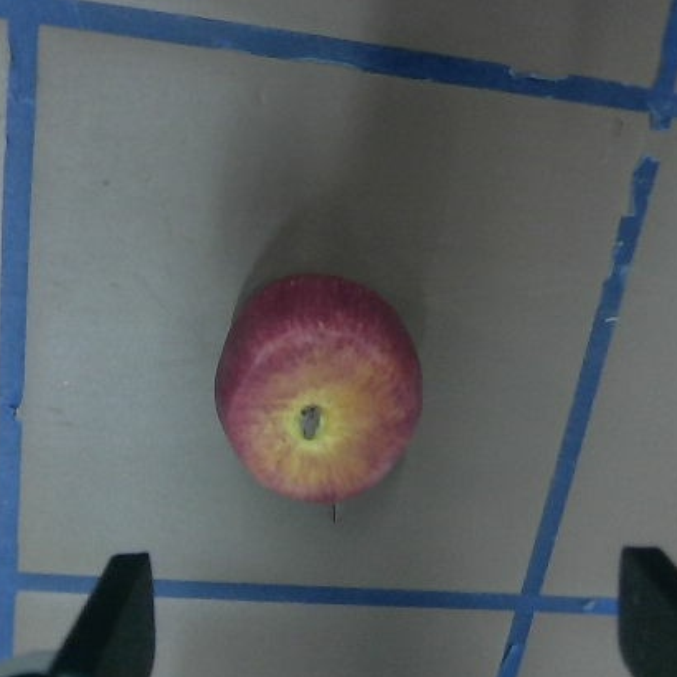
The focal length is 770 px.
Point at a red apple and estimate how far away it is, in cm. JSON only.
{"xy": [319, 367], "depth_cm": 25.0}
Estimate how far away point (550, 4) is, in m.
0.239
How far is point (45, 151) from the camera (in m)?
0.237
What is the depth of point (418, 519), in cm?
30.0
